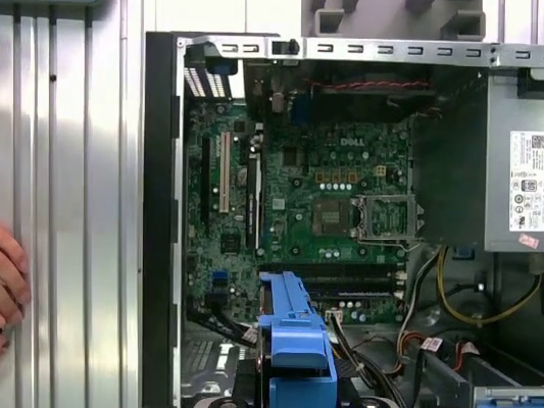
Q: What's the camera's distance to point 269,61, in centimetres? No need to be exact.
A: 30
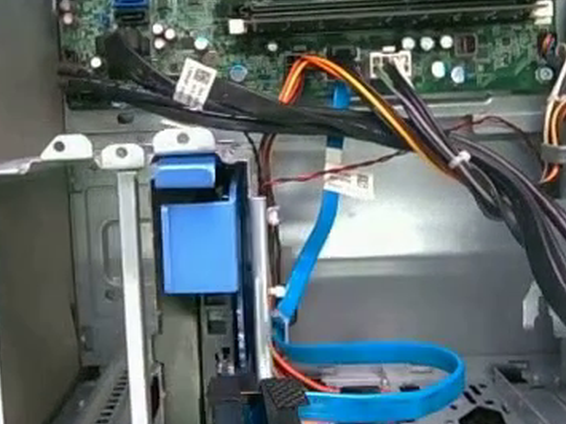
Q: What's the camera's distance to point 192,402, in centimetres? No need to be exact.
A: 19
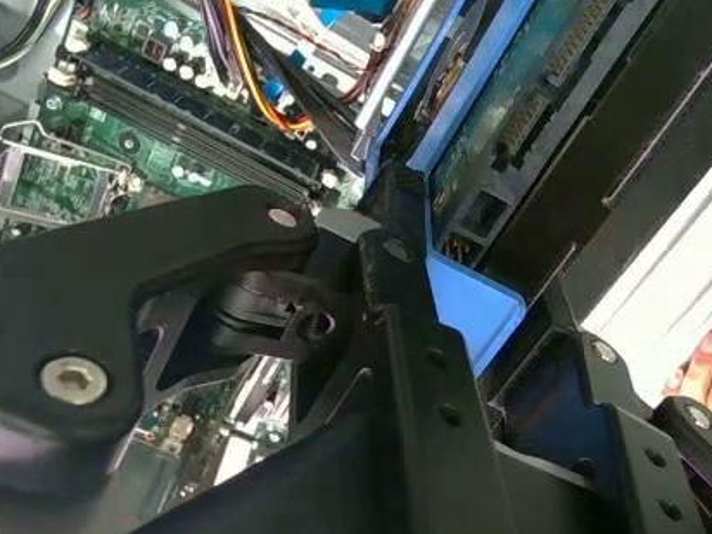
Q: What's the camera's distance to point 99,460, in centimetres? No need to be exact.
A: 7
